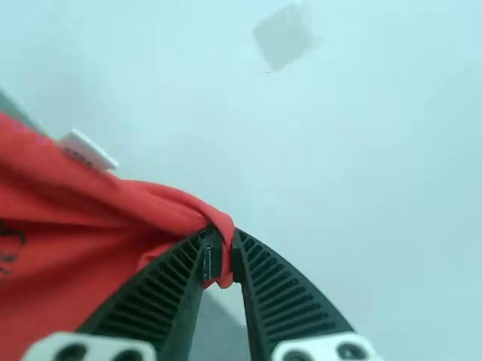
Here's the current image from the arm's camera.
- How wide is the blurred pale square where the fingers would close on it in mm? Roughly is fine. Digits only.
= 64
